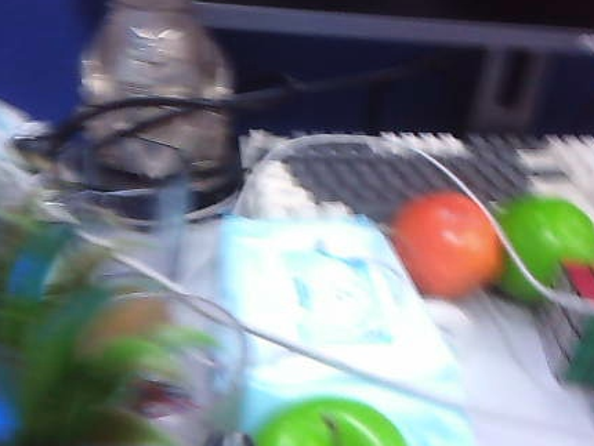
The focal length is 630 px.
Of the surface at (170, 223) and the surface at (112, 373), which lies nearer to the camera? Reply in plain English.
That would be the surface at (112, 373).
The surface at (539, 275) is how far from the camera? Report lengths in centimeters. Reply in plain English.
The depth is 44.1 centimetres.
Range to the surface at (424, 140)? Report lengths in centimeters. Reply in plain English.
The depth is 59.5 centimetres.
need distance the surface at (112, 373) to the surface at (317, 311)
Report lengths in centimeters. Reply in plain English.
It's about 23.4 centimetres.
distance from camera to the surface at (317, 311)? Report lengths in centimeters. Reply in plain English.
The depth is 37.1 centimetres.
